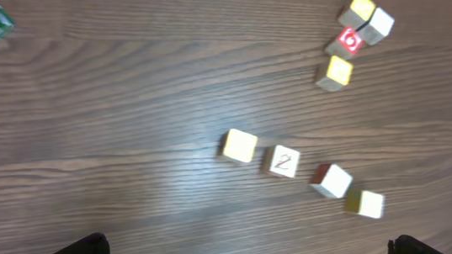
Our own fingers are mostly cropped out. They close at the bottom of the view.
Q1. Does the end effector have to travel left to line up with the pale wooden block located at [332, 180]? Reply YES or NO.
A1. NO

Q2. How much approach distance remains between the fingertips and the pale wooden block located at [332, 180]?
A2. 20.0 cm

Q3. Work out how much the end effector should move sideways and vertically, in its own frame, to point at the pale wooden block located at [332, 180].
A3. 9.8 cm to the right and 9.7 cm down

